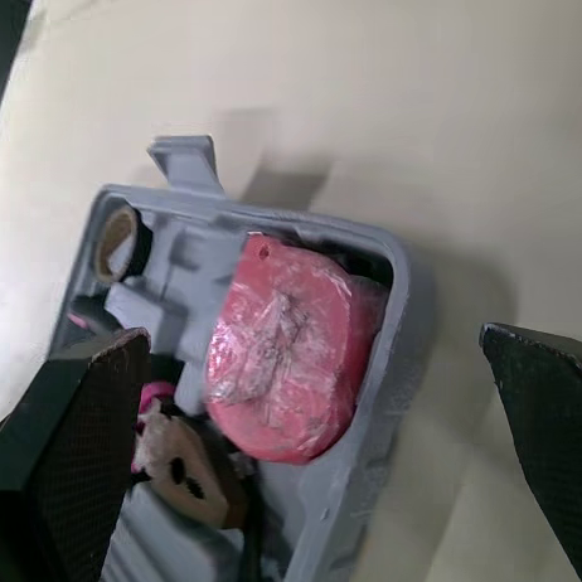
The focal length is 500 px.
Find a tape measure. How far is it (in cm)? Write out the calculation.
Pixel: (286, 342)
Opposite edges: (253, 456), (324, 256)
Size in pixels = √((324 − 253)² + (456 − 256)²) = 212 px
Physical size ≈ 5.7 cm
Distance = focal length × physical size ÷ size in pixels = 500 × 5.7 ÷ 212 = 13.4 cm
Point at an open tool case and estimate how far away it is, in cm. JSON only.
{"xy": [403, 315], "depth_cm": 11.0}
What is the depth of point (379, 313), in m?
0.118
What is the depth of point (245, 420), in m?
0.137
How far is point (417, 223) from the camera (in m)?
0.132
